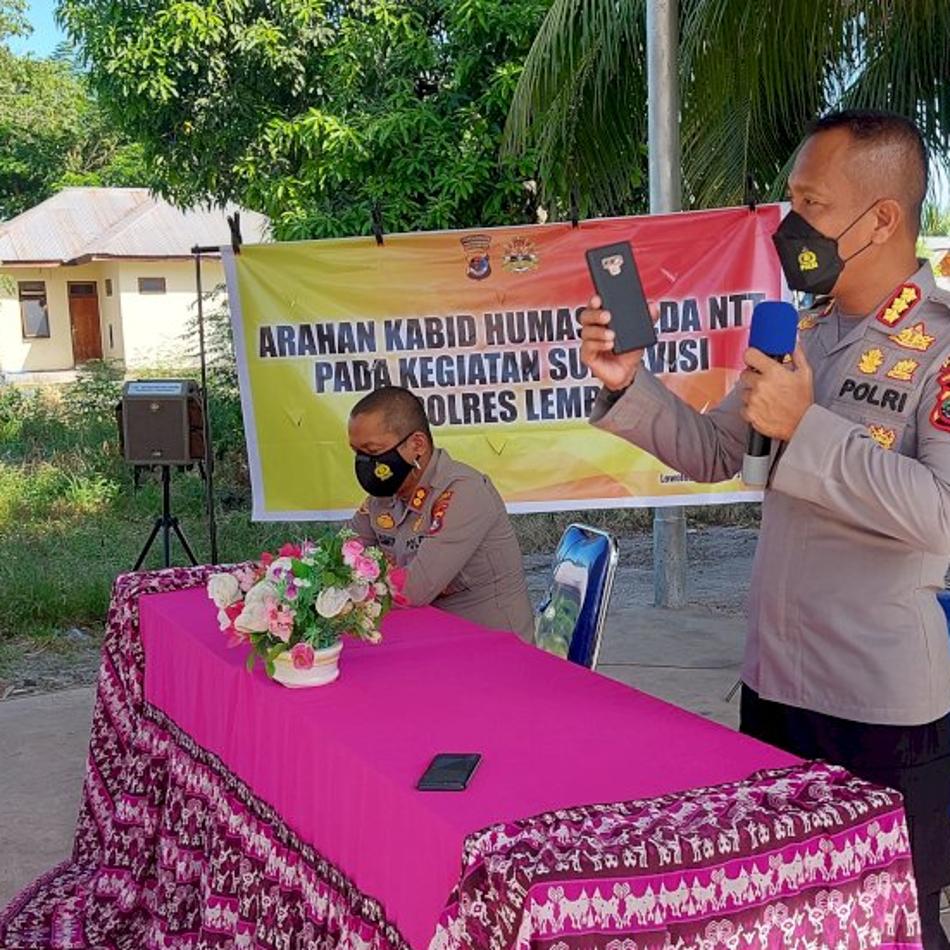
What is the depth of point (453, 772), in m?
2.213
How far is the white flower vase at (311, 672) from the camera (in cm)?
288.7
